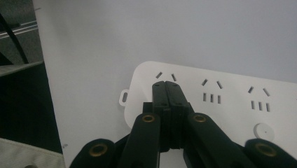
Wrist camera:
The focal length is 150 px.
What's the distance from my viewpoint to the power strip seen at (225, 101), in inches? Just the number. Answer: 5.2
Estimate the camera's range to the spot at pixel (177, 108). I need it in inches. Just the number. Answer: 2.8
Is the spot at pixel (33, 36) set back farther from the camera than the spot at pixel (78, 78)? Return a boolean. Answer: true
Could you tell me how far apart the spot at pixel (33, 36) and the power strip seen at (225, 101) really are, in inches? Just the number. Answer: 54.3
